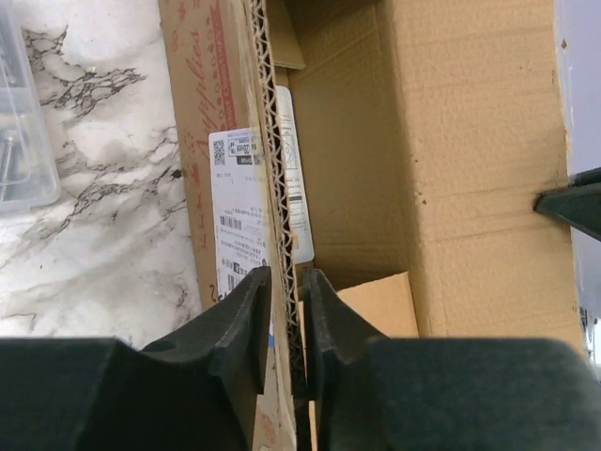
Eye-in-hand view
### Is point x=562, y=165 located more distant from the camera compared to point x=497, y=433? (Y/N)
Y

### Is point x=470, y=144 located more distant from the camera compared to point x=34, y=85? (Y/N)
Y

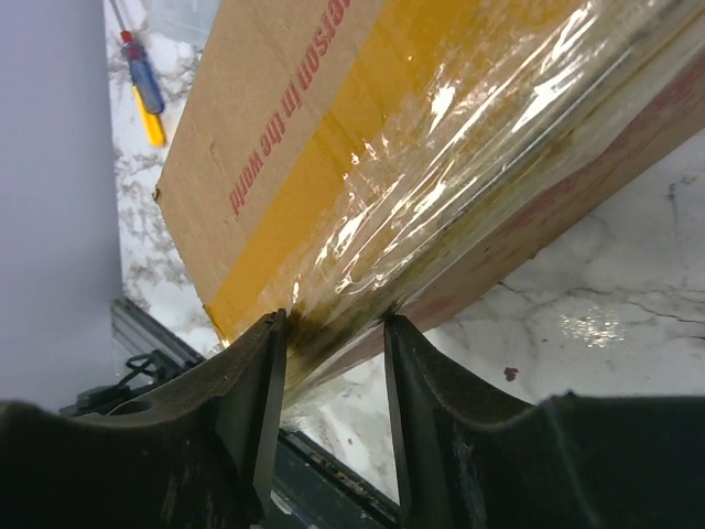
### Is point x=177, y=155 located more distant from the camera compared to point x=345, y=136? (Y/N)
Y

### Is point x=435, y=244 located more distant from the camera compared to point x=112, y=203? (Y/N)
N

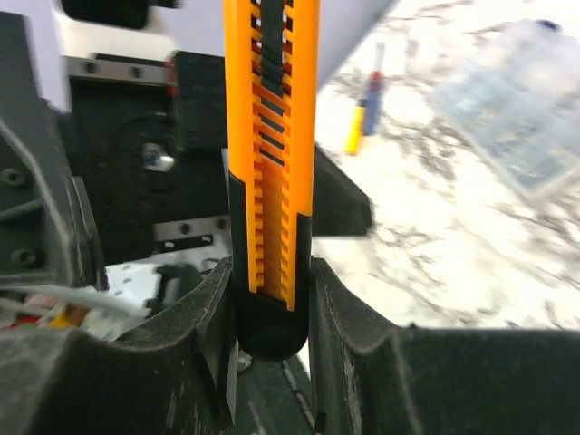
### Is point x=419, y=53 located more distant from the camera compared to point x=263, y=334? (Y/N)
Y

### Is point x=171, y=115 located more distant from the camera compared to point x=191, y=405? (Y/N)
Y

